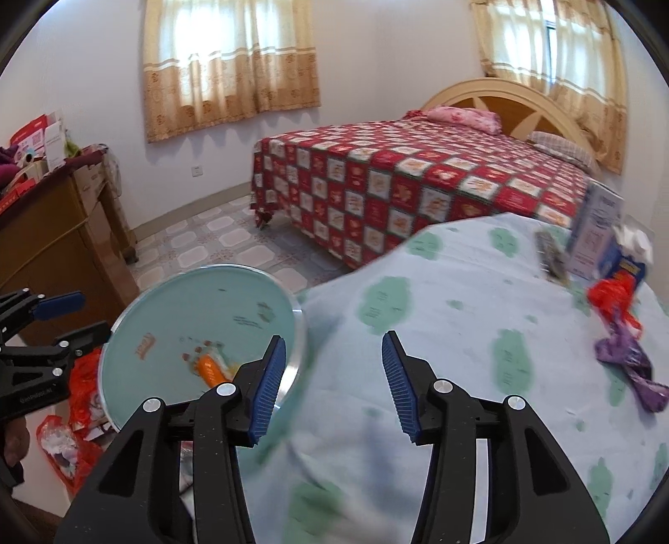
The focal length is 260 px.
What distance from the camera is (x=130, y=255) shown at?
1.363 metres

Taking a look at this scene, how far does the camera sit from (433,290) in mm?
225

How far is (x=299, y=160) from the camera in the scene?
986 mm

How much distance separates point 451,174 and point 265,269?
38.76 inches

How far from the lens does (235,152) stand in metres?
1.890

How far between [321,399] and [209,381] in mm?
208

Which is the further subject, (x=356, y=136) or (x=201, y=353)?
(x=356, y=136)

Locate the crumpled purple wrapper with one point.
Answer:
[633,369]

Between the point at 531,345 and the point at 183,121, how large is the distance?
212.3 centimetres

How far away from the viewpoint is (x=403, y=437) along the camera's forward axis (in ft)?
0.407

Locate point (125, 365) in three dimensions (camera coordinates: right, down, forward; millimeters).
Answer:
(-231, 102, 203)

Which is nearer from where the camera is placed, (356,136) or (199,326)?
(199,326)

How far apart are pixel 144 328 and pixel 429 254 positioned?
345 millimetres

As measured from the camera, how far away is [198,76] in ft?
4.197

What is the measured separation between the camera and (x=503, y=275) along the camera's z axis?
9.44 inches

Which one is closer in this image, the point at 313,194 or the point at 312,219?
the point at 313,194

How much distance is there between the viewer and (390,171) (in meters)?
0.672

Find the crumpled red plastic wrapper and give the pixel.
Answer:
(613, 297)

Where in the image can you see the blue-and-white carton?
(594, 234)

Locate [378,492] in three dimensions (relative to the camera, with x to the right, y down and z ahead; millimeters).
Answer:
(24, 116, 99)
